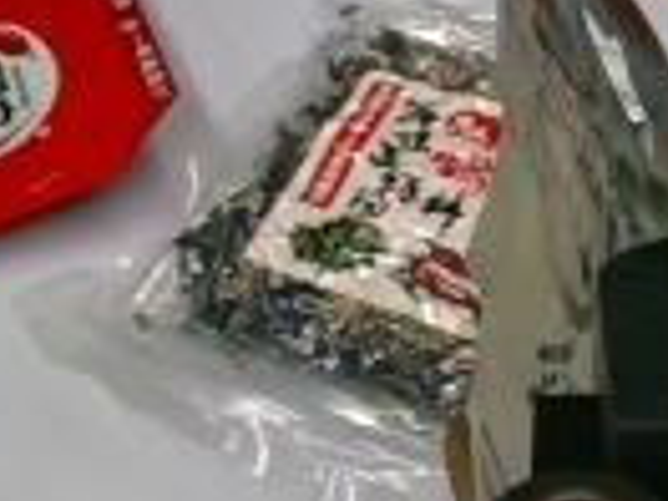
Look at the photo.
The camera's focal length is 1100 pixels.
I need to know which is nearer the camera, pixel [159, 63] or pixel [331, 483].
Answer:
Pixel [331, 483].
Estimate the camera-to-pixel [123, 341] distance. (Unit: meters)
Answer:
0.425 meters.
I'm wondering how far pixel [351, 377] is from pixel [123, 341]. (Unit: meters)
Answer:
0.086 meters.
